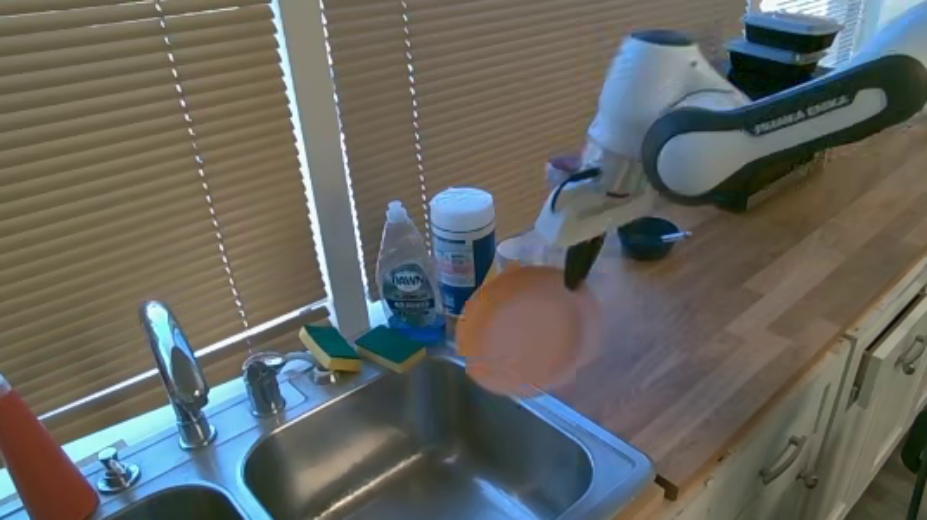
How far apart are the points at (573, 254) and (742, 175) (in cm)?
29.1
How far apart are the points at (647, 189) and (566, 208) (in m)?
0.166
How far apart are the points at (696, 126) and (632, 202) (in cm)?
23.9
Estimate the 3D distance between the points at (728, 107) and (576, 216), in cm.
20.7
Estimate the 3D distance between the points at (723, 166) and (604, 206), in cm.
20.8
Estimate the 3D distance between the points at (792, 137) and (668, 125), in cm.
11.6
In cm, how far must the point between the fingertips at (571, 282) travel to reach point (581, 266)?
4.1
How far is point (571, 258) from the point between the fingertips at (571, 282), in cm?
4.7
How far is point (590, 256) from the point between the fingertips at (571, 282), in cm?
5.3
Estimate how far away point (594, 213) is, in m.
0.842
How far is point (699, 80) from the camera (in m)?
0.747
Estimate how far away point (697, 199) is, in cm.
69.8
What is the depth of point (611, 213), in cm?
87.4
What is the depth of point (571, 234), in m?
0.831
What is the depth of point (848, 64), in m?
0.631
